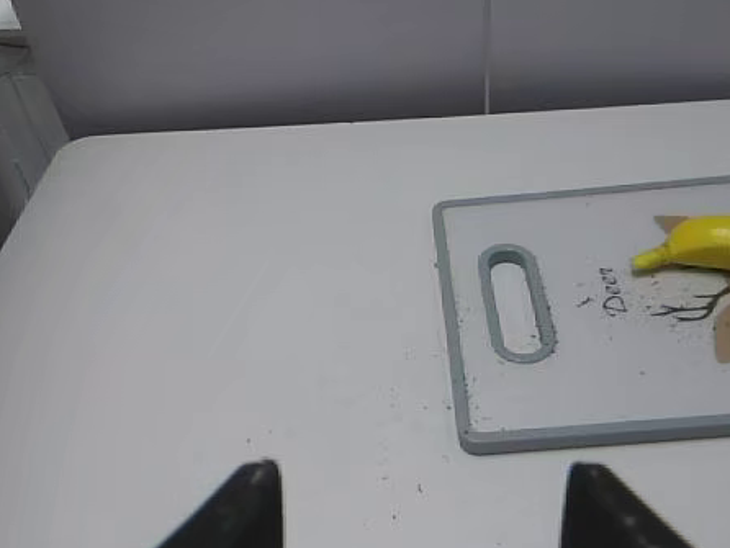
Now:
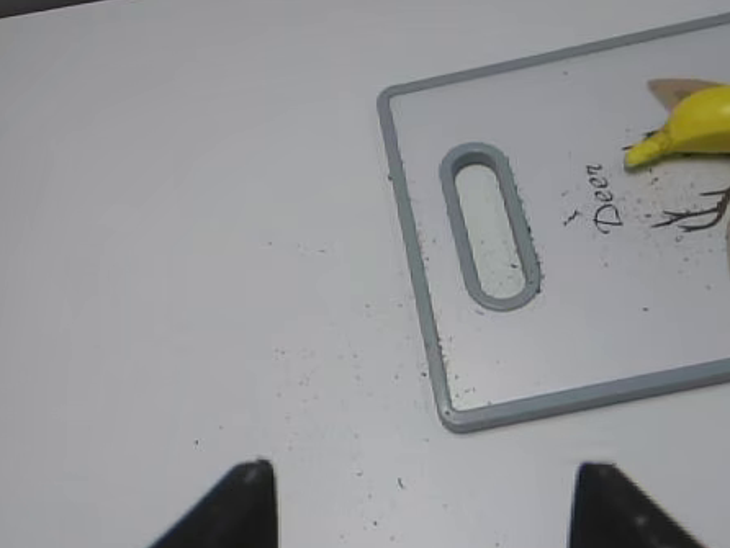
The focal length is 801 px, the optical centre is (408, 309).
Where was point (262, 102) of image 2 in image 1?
[338, 204]
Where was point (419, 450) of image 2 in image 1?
[439, 464]
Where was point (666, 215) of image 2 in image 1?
[664, 308]
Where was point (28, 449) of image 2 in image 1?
[102, 433]
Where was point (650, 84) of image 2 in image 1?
[656, 218]
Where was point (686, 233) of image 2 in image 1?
[680, 322]
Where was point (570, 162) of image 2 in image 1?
[586, 264]
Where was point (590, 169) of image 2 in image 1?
[602, 270]
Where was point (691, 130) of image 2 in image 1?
[686, 244]
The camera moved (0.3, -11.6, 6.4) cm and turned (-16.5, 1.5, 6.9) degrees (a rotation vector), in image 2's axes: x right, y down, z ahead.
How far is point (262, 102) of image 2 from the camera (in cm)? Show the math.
Match in image 1: (338, 204)
Lens distortion: small
Corrected for the turn = (338, 204) rotated by (16.5, -1.5, -6.9) degrees = (282, -35)
Shift in y = -35 - 102 = -137 px
Pixels from centre = -35 - 309 = -344 px
Depth = (focal length * move down - pixels from centre * move ahead) / shift = (801 * (-11.6) - (-344) * 6.4) / (-137) = (-9291.6 - (-2201.6)) / (-137) = -7090 / (-137) = 51.8 cm
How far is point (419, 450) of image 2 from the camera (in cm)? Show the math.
Match in image 1: (439, 464)
Lens distortion: small
Corrected for the turn = (439, 464) rotated by (16.5, -1.5, -6.9) degrees = (422, 228)
Shift in y = 228 - 450 = -222 px
Pixels from centre = 228 - 309 = -81 px
Depth = (focal length * move down - pixels from centre * move ahead) / shift = (801 * (-11.6) - (-81) * 6.4) / (-222) = (-9291.6 - (-518.4)) / (-222) = -8773.2 / (-222) = 39.5 cm
